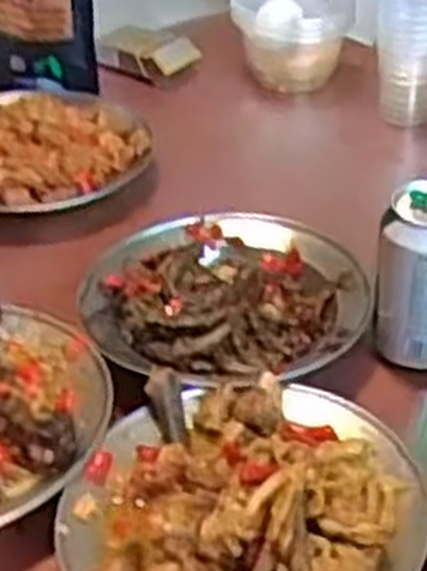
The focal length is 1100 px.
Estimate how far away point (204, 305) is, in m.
0.71
